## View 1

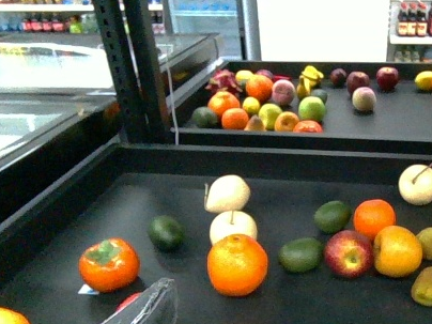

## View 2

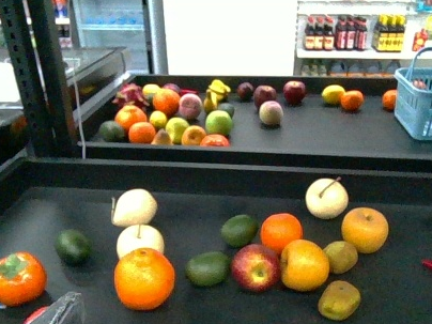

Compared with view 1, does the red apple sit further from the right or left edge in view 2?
Right.
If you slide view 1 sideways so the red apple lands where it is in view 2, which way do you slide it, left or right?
Left.
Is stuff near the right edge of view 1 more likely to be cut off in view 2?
No.
